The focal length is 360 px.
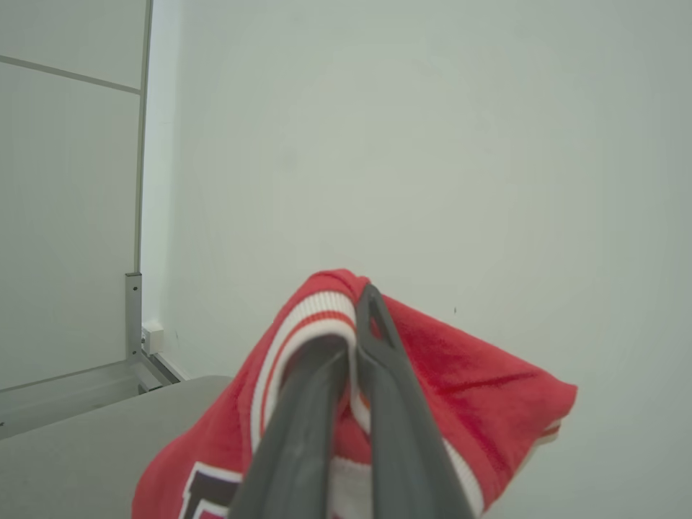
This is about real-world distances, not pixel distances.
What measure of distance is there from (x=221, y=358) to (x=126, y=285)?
38.0cm

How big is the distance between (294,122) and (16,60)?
64.8 cm

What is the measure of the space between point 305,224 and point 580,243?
504 mm

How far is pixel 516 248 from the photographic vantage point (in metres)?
0.489

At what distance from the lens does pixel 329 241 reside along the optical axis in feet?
2.338

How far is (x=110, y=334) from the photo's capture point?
1.052 metres

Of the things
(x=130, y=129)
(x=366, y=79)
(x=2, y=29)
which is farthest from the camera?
(x=130, y=129)

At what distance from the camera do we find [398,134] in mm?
614

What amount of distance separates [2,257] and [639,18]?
4.210ft

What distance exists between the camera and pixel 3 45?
796 millimetres

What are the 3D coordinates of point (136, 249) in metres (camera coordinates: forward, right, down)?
(1.074, -0.619, -0.028)

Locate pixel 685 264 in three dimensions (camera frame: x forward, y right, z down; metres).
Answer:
(0.367, 0.385, 0.005)

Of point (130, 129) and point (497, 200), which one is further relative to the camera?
point (130, 129)

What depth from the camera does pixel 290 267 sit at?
78.9cm

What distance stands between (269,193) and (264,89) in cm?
23.9

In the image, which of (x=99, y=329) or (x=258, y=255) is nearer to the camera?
(x=258, y=255)

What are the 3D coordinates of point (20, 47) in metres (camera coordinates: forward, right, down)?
(0.818, -0.728, -0.475)

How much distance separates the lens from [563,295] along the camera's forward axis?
0.448m

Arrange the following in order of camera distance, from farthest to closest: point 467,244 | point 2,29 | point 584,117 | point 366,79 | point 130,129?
point 130,129 > point 2,29 > point 366,79 > point 467,244 > point 584,117

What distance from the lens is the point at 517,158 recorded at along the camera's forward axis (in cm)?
48.9

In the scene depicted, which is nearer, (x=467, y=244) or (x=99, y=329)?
(x=467, y=244)

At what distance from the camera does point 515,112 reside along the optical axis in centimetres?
49.1

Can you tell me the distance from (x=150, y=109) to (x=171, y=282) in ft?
1.623
